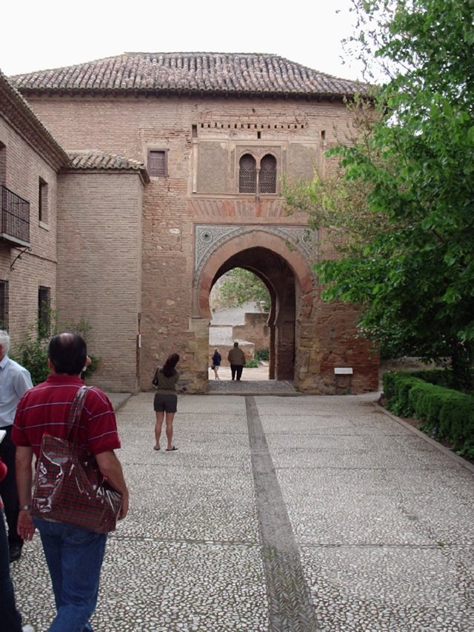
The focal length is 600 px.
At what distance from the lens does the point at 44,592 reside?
150 inches

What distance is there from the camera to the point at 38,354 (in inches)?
476

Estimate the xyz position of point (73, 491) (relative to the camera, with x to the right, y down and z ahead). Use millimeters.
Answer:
(-701, 753, 2561)

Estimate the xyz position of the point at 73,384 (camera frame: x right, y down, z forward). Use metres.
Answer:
(-0.74, 0.31, 2.71)

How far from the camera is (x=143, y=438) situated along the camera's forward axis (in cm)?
940

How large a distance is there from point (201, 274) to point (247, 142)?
151 inches

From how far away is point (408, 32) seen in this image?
837cm

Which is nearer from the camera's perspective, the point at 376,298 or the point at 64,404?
the point at 64,404

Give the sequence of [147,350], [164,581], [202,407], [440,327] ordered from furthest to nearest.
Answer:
[147,350]
[202,407]
[440,327]
[164,581]

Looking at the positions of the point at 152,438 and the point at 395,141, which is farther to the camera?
the point at 152,438

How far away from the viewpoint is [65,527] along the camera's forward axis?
260 cm

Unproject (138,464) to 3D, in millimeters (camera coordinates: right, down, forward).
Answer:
(-1238, 1865, 7473)

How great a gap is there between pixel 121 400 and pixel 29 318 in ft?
8.87

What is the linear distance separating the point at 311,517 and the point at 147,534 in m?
1.55

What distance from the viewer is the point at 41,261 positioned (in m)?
13.5

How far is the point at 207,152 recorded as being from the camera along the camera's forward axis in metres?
16.3

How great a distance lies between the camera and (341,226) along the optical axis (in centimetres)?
1336

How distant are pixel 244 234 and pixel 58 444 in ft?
46.0

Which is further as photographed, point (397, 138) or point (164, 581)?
point (397, 138)

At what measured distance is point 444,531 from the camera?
5.17 meters

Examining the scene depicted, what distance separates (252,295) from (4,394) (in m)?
34.5

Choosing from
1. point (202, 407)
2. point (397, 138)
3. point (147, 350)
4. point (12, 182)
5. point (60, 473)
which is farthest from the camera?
point (147, 350)

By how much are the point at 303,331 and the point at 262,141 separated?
17.5ft
